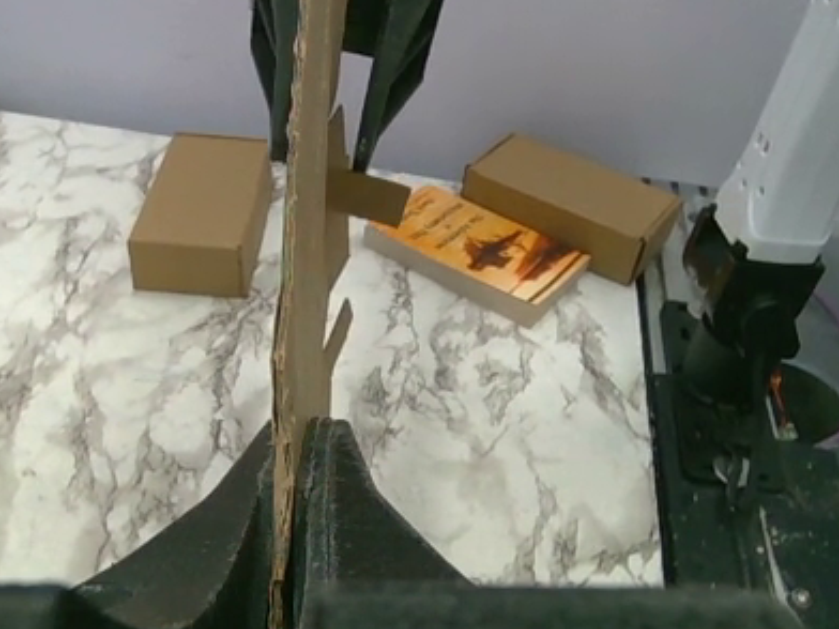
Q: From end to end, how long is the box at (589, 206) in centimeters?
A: Approx. 18.8 cm
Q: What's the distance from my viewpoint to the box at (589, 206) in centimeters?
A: Approx. 75.3 cm
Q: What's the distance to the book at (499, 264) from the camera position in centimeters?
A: Approx. 73.1 cm
